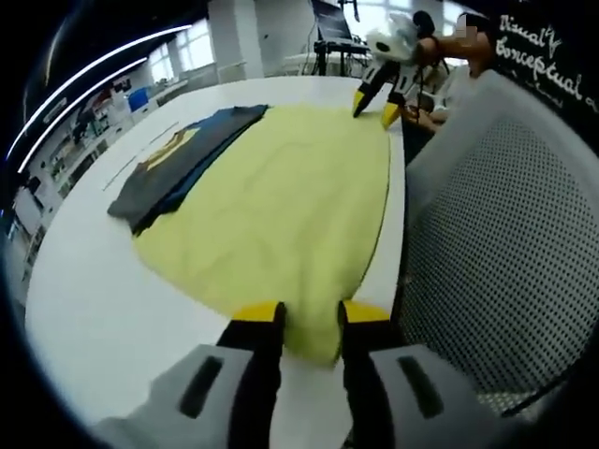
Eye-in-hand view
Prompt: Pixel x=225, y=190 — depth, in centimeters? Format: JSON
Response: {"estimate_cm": 20.8}

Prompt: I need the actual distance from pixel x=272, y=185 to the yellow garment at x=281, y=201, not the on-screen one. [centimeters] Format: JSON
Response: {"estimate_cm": 2.7}

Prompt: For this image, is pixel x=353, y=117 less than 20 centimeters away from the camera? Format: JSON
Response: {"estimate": false}

